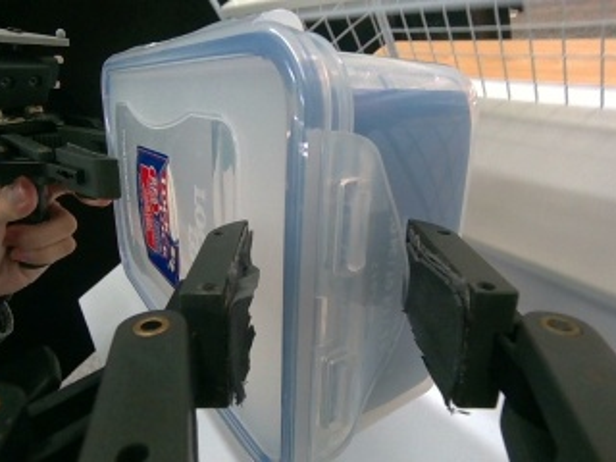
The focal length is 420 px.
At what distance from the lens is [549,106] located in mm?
362

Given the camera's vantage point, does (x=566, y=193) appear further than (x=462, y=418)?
Yes

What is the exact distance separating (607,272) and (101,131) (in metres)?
0.332

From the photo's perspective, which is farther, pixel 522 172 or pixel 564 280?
pixel 522 172

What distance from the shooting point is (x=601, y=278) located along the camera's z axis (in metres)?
0.252

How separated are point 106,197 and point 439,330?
217 millimetres

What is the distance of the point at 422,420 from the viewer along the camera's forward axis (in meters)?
0.258

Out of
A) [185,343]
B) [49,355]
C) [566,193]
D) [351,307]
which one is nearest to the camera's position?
[185,343]

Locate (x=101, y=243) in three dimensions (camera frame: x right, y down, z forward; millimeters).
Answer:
(-626, 38, 1237)

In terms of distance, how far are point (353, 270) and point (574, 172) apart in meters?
0.284

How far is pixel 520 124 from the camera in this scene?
363 mm

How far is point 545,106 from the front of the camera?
0.364 metres

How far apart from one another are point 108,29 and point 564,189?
1.055 meters

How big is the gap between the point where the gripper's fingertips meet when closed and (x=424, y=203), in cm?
3.4

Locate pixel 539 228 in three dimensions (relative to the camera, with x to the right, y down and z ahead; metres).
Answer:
(0.158, -0.002, 0.291)

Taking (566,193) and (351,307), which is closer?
(351,307)

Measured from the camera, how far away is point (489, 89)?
42.6 centimetres

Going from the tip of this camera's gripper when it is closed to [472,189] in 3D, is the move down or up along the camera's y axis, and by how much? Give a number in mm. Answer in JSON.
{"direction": "up", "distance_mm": 40}

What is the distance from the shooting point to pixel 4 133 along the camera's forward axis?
25.5cm

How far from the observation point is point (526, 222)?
0.299 metres

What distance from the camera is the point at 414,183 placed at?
0.375 ft

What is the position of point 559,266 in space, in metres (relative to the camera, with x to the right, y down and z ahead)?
(0.157, 0.022, 0.268)

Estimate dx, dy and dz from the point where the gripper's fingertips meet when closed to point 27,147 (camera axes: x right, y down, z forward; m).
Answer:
(-0.165, -0.055, 0.120)

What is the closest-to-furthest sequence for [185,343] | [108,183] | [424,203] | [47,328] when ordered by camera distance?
[185,343] → [424,203] → [108,183] → [47,328]

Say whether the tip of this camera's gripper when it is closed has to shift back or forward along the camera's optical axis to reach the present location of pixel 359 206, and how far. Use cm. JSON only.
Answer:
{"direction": "back", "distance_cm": 2.1}

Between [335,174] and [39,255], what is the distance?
0.296 metres

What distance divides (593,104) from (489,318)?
1.181 ft
